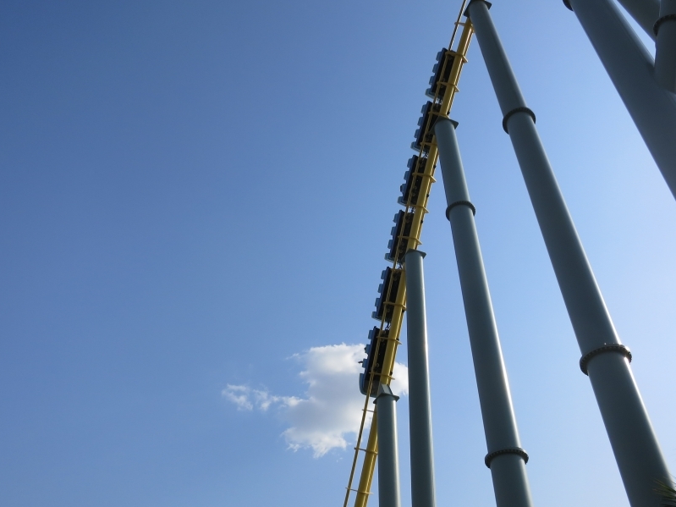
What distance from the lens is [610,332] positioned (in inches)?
232

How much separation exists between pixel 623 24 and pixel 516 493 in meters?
5.22

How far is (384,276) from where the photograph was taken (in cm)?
1695

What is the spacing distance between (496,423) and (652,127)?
15.5 feet

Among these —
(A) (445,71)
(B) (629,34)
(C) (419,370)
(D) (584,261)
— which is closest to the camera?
(B) (629,34)

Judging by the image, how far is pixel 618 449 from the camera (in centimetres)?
523

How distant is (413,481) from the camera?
10930 mm

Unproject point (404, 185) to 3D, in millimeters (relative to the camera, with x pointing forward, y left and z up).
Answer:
(16633, -1793, 1794)

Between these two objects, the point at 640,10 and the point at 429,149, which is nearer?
the point at 640,10

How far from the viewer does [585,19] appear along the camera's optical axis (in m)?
5.70

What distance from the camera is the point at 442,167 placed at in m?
12.5

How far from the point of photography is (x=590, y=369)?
5811 mm

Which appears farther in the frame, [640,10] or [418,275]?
[418,275]

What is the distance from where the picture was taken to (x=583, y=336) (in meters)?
5.96

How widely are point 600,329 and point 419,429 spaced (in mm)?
6456

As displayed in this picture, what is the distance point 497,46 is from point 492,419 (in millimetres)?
5831

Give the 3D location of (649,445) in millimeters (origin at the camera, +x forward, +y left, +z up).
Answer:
(5069, -2563, -1580)

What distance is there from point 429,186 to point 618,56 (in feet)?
37.2

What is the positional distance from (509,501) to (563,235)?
3179 millimetres

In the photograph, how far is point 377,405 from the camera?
15.2 m

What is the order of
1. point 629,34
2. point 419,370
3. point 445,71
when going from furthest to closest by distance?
point 445,71
point 419,370
point 629,34

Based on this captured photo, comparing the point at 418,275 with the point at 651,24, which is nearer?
the point at 651,24

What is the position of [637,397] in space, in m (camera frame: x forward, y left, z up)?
(5.45, -2.65, -1.27)
